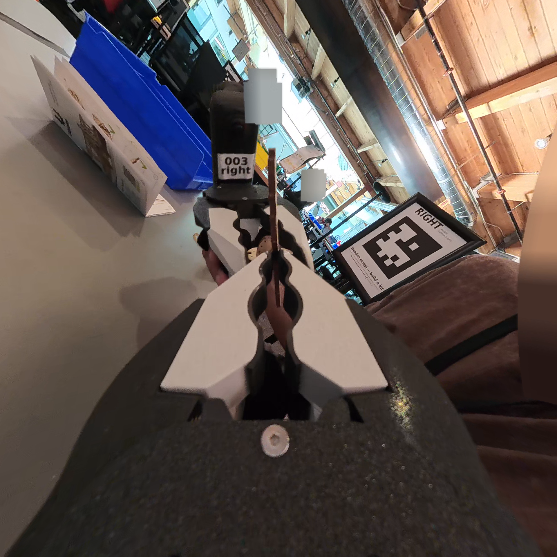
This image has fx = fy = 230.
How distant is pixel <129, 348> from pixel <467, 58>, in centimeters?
Roughly 454.4 centimeters in a straight line.

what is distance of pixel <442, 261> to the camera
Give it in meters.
Approximately 0.583 meters.

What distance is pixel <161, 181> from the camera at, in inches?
The depth is 11.8 inches.

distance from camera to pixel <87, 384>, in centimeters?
About 16.7 centimeters from the camera.

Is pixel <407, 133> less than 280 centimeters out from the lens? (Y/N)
N

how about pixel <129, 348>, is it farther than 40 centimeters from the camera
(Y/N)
N

